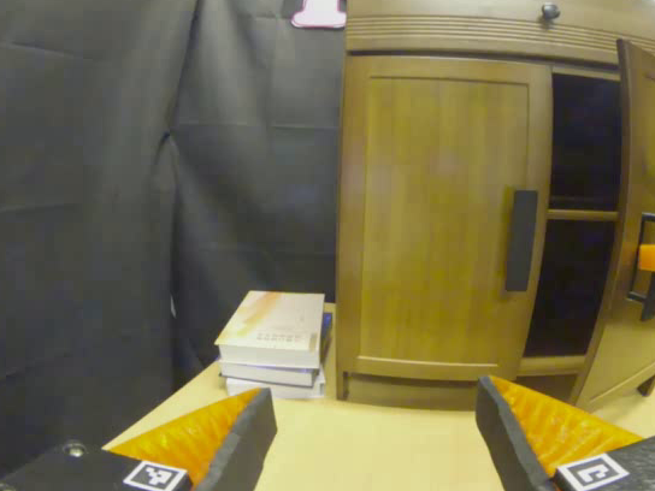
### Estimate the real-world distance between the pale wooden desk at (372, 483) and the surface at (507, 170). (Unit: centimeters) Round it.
~55 centimeters

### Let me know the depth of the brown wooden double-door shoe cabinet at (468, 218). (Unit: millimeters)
~511 millimeters

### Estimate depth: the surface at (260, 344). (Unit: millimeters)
~655 millimeters

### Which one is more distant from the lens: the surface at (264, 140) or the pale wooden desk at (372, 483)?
The surface at (264, 140)

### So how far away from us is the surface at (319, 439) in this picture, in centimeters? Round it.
~57 centimeters

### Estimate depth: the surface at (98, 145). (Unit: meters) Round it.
~0.80 meters

